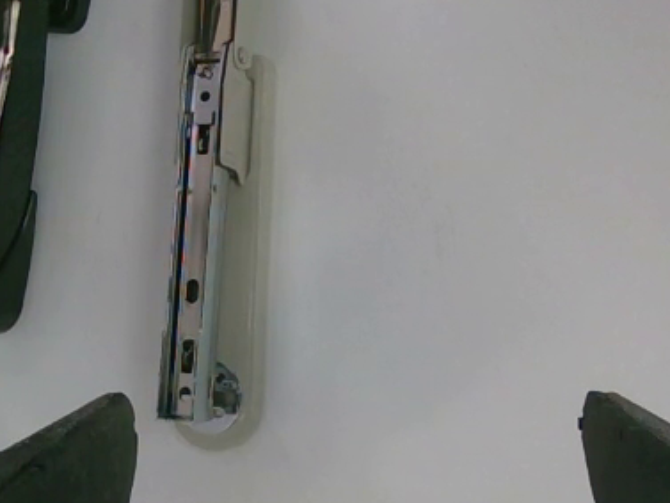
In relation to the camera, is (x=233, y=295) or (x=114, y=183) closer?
(x=233, y=295)

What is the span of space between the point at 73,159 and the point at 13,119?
0.027 meters

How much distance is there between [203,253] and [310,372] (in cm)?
6.0

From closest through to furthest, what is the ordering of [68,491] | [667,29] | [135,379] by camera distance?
[68,491], [667,29], [135,379]

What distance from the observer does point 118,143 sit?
0.328 metres

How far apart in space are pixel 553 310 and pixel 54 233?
0.689 feet

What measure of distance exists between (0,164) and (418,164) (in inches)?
6.61

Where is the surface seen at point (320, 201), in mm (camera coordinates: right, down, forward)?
(-5, -18, 297)

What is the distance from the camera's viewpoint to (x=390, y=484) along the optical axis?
27.6cm

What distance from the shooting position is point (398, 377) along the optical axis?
0.280 m

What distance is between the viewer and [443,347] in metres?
0.275

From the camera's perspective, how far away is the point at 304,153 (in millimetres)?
301

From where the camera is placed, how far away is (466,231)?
0.277 meters

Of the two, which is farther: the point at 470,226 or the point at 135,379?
the point at 135,379

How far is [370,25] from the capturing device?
298mm

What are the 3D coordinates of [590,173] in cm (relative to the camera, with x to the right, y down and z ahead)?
(8.9, -2.7, 26.6)

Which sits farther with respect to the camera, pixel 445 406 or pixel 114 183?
pixel 114 183

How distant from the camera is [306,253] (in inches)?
11.66

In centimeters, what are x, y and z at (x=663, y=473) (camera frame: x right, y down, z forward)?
(4.8, 3.2, 10.7)

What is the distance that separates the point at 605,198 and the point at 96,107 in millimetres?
210

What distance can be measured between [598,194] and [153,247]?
0.174m

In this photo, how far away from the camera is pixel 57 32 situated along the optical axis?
13.50 inches

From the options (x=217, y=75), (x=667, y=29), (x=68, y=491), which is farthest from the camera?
(x=217, y=75)
